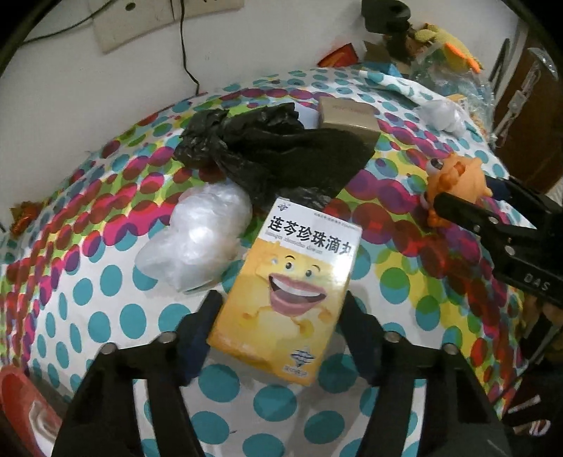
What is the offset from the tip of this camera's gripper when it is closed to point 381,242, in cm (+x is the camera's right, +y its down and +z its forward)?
(7.1, -3.2, 1.0)

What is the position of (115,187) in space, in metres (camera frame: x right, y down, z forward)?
(-0.158, -0.049, 0.160)

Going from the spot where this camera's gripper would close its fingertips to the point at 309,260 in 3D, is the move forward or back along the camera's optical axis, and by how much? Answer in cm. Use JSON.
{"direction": "back", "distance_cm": 2.8}

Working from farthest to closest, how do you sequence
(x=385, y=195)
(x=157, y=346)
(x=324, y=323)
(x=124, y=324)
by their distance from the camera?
(x=385, y=195) → (x=124, y=324) → (x=324, y=323) → (x=157, y=346)

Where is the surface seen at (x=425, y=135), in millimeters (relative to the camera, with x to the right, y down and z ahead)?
(181, -130, 204)

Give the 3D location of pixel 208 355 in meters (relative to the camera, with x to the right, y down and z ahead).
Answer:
(-0.042, 0.068, 0.108)

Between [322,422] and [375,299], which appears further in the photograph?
[375,299]

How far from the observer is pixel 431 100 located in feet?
0.635

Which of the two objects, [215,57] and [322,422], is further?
[215,57]

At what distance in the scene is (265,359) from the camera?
0.083 meters

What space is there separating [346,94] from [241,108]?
14.0cm

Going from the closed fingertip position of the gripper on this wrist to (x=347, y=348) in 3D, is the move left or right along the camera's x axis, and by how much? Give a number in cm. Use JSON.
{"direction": "right", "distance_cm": 3.9}

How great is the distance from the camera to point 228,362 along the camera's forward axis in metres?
0.107

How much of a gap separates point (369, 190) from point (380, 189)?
11 mm

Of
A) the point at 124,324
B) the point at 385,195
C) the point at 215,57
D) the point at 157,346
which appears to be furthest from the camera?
the point at 215,57

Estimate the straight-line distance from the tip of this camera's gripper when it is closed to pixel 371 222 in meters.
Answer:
0.083

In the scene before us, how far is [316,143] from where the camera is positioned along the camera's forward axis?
0.329 feet

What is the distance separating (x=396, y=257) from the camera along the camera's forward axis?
13.6cm

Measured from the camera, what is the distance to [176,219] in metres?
0.101

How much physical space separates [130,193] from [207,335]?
149 mm

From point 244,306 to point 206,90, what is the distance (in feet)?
0.913

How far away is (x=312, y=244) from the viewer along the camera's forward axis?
0.106 metres

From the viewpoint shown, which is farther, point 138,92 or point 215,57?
point 215,57

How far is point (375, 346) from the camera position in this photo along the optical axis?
68 mm

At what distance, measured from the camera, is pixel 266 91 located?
0.744 ft

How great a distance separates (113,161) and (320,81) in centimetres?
28.8

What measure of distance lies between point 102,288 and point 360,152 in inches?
7.60
